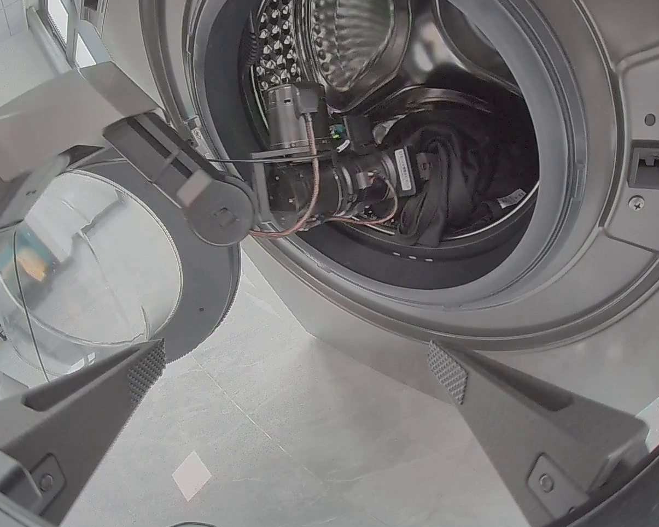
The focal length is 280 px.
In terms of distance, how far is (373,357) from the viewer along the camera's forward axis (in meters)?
0.52

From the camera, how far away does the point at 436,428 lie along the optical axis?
45.5cm

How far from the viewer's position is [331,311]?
46.0cm

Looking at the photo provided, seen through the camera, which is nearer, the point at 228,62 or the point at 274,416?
the point at 228,62

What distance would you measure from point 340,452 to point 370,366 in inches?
6.86

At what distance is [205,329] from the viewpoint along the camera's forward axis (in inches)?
16.82

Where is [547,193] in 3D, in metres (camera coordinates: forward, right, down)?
(0.125, 0.113, -0.030)

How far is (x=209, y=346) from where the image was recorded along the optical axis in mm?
795

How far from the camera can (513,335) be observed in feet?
0.77

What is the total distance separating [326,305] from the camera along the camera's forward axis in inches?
17.76

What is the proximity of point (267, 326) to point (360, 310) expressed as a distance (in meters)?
0.46

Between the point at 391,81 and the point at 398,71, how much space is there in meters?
0.02

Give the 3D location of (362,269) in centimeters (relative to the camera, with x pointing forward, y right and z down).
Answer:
(32.9, 3.8, 0.7)

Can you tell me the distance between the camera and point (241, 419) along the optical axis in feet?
1.95

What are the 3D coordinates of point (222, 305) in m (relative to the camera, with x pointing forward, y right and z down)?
(0.413, -0.159, 0.067)

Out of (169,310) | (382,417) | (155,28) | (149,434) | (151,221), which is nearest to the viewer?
(155,28)

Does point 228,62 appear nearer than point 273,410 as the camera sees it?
Yes

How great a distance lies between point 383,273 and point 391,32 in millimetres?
332

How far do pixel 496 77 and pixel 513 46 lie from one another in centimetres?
30.4

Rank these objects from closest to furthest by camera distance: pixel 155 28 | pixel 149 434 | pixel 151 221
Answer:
pixel 155 28 < pixel 151 221 < pixel 149 434

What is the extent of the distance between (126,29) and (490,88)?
466mm

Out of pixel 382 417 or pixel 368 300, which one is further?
pixel 382 417

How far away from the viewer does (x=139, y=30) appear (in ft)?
0.60
